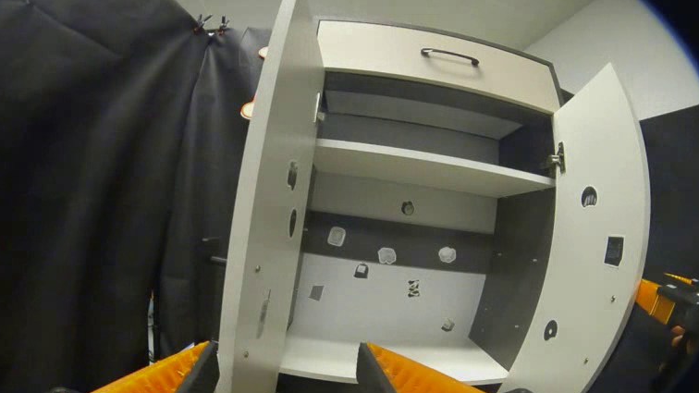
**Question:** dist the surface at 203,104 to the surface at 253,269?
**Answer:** About 0.818 m.

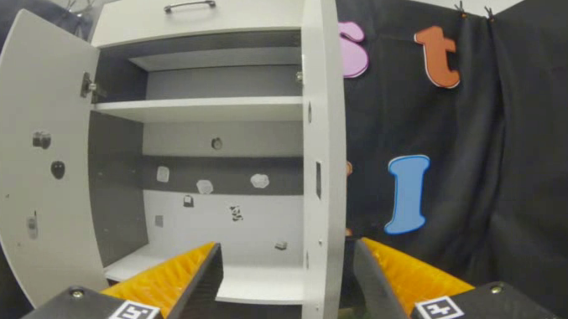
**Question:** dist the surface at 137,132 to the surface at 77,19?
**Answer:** About 0.763 m.

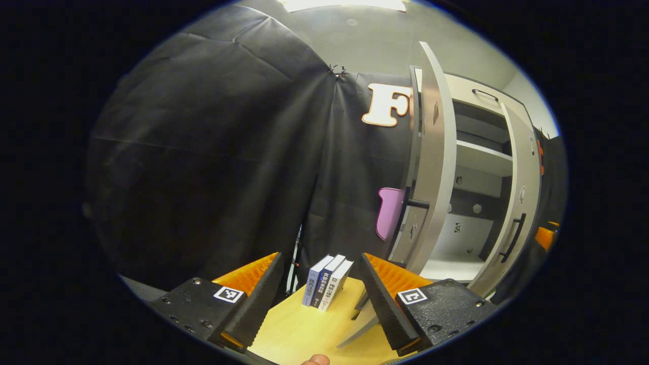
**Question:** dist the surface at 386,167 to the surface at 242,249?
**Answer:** About 0.670 m.

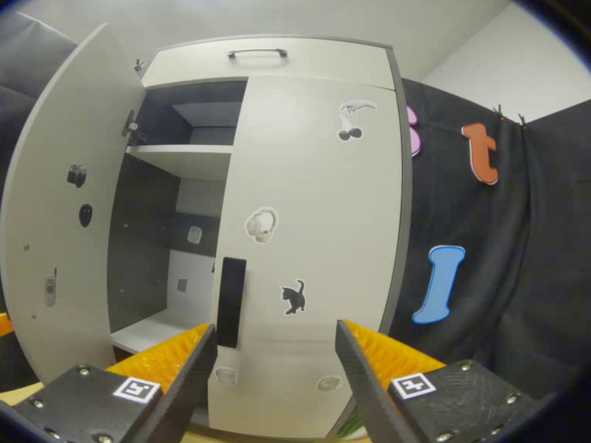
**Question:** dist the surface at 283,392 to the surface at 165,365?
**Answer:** About 0.317 m.

